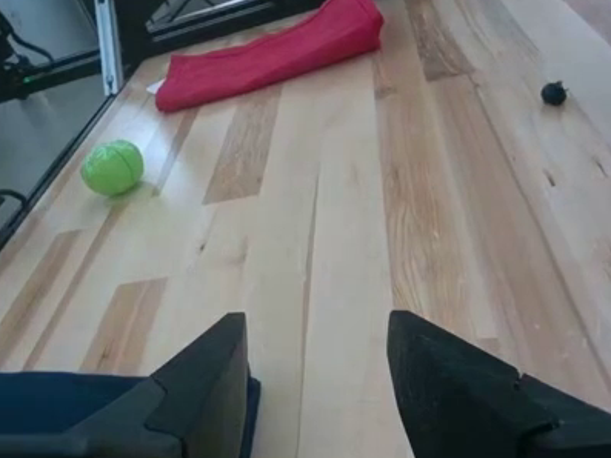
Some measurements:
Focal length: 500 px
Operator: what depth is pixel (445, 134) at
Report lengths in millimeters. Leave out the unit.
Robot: 356
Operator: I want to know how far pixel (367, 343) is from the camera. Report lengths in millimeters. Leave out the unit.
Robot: 237
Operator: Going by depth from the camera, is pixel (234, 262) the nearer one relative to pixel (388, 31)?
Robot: Yes
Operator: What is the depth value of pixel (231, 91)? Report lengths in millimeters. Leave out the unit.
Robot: 510
